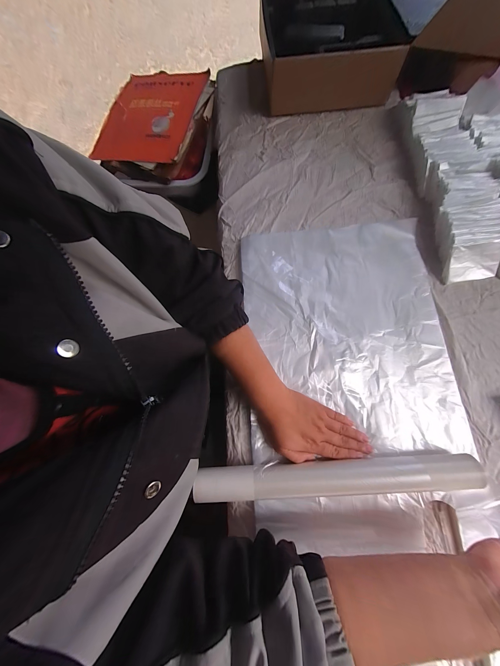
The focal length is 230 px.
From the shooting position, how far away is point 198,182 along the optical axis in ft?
1.875

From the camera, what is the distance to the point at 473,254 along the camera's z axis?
0.370 metres

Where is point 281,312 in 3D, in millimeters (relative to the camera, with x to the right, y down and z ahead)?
(53, -35, 383)

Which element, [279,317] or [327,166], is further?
[327,166]

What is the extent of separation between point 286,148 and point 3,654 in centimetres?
69.5

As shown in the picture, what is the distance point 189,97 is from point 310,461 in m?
0.840

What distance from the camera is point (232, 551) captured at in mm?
212

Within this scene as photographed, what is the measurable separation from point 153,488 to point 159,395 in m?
0.063

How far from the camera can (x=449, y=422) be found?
32.8 cm

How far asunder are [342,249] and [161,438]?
40.6 cm

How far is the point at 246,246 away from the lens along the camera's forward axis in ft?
1.370

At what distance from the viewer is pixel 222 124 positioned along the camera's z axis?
0.534m

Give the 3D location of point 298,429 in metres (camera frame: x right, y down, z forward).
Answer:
(0.066, 0.132, 0.309)

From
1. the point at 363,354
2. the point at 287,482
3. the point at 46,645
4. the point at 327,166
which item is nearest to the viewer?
the point at 46,645

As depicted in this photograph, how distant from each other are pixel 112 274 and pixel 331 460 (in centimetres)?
33.9

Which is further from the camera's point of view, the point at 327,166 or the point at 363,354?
the point at 327,166

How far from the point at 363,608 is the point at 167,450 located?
216mm

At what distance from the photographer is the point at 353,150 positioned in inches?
18.54

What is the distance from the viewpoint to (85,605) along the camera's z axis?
14.2cm

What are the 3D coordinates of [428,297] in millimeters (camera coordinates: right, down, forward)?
(297, -59, 377)

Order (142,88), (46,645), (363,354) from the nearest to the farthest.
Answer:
(46,645) < (363,354) < (142,88)

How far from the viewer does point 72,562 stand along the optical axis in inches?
4.44

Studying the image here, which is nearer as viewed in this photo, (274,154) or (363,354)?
(363,354)
